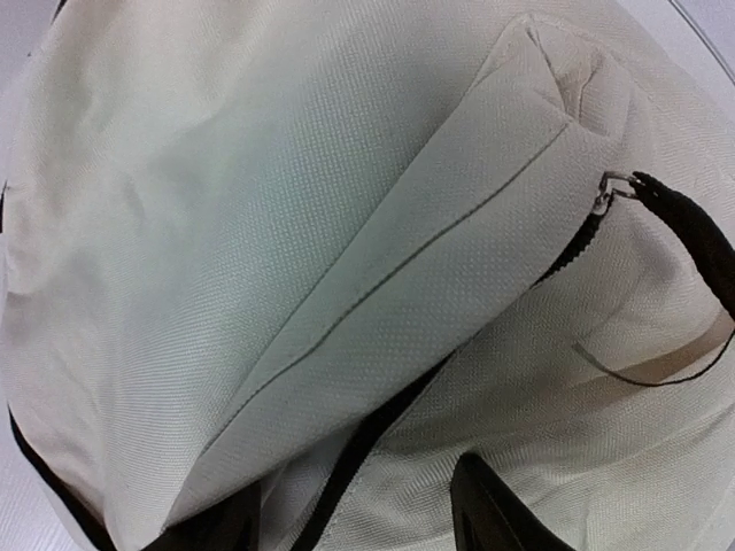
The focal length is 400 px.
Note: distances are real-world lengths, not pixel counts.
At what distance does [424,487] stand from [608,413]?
0.223ft

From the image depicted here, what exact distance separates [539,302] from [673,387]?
68 millimetres

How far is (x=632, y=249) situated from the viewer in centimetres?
11.0

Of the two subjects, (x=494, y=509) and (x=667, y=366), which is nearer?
(x=494, y=509)

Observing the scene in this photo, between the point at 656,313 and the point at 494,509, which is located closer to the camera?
the point at 494,509

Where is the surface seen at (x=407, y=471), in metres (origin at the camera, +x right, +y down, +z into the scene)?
(0.015, 0.060, 0.112)

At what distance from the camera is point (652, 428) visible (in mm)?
110

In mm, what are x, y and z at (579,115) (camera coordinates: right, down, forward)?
(65, -48, 98)

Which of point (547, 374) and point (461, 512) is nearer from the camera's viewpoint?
point (461, 512)

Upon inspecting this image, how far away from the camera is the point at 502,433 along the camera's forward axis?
0.12 meters

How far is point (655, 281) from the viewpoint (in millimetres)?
109

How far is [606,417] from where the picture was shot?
0.11 metres

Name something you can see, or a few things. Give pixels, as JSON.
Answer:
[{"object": "black zipper", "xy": [379, 425]}]

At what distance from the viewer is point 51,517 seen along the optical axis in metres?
0.15

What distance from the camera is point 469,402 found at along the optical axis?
11.2 cm

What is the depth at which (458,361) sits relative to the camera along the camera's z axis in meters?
0.11

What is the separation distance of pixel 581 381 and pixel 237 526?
110 mm

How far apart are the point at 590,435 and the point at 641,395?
2.4cm
